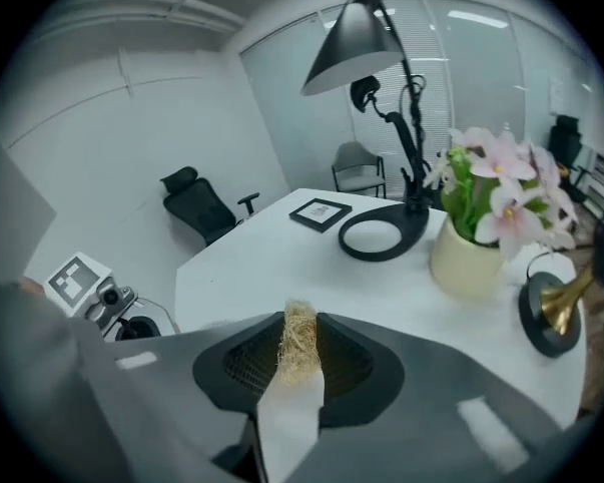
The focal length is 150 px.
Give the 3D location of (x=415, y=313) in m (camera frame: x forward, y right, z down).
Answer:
(0.155, 0.143, 0.092)

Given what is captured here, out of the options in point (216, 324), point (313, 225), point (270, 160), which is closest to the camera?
point (216, 324)

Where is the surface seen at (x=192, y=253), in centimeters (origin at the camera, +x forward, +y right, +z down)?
(125.6, -103.1, 11.1)

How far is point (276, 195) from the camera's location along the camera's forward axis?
6.486 ft

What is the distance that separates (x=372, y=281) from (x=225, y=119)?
6.657ft

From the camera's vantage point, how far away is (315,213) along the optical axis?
1.347ft

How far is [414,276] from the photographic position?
0.194 metres

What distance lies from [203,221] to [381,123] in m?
1.976

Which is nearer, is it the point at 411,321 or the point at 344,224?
the point at 411,321

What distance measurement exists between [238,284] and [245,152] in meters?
1.775

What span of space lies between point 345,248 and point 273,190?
184.8cm

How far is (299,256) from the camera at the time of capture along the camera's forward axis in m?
0.313

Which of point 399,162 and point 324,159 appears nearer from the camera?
point 399,162

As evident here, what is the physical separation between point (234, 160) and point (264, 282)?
1.690 metres

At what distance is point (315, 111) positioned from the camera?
4.626 ft

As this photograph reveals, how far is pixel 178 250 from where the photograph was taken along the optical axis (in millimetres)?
1155

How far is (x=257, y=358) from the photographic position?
7.0 centimetres

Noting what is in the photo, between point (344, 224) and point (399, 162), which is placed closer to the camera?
point (344, 224)

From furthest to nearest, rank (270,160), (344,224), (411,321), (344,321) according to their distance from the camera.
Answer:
(270,160) > (344,224) > (411,321) > (344,321)

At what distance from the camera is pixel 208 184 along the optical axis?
125.6cm

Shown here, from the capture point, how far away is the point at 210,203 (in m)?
1.241

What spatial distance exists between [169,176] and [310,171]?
5.091ft

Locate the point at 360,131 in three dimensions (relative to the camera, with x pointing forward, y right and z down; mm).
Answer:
(1377, 633, -1201)
